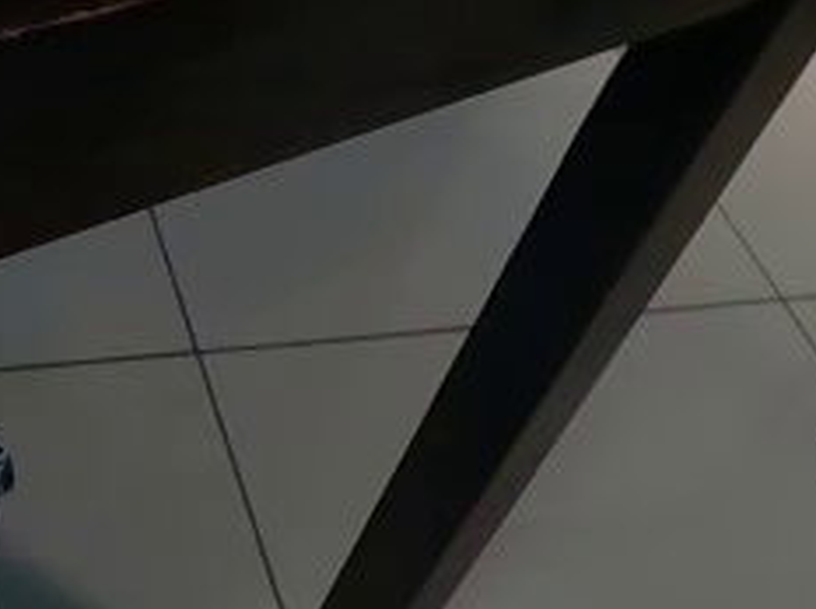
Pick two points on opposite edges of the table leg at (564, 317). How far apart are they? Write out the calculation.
Actual size ≈ 5.4 cm
Edges: (501, 275), (615, 350)
Size in the image = √((615 − 501)² + (350 − 275)²) = 136 px
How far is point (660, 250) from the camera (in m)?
0.527
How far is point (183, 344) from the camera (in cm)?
118.1
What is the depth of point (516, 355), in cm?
57.4
